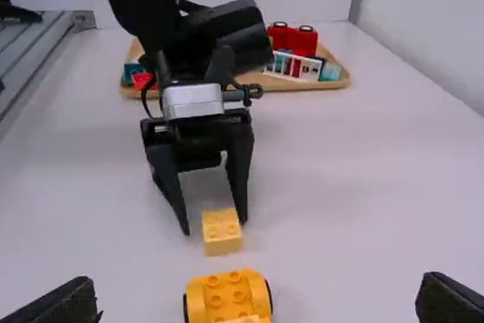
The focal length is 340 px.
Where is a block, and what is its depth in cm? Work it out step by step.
Location: (222, 230)
Edges: (219, 210), (224, 254)
Apparent span = √((224 − 219)² + (254 − 210)²) = 44 px
Actual span ≈ 3.9 cm
Depth = focal length × actual span / apparent span = 340 × 3.9 / 44 = 30.1 cm
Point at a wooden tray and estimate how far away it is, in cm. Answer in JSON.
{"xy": [271, 84], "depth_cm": 54.9}
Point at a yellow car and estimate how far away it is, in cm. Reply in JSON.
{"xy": [227, 307], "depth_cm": 23.3}
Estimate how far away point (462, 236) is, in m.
0.32
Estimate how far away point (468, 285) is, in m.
0.28
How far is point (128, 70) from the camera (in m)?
0.53
